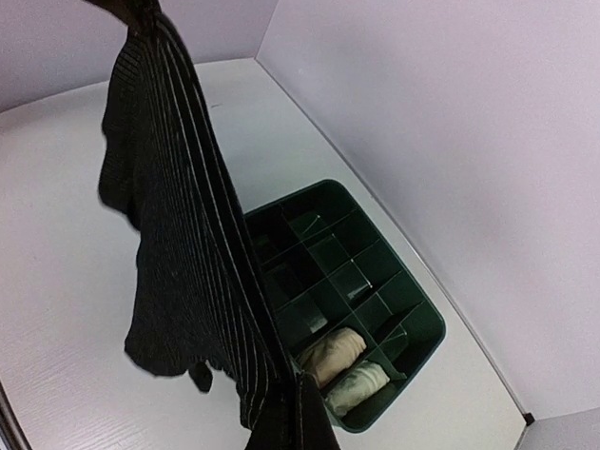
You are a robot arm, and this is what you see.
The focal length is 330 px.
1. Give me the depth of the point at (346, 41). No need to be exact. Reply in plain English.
Somewhere near 58 centimetres.
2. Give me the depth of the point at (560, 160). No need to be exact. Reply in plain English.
Somewhere near 38 centimetres.
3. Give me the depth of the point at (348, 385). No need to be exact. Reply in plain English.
Somewhere near 39 centimetres.
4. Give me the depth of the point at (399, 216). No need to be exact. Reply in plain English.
Somewhere near 65 centimetres.
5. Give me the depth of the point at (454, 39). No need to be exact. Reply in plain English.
Somewhere near 43 centimetres.
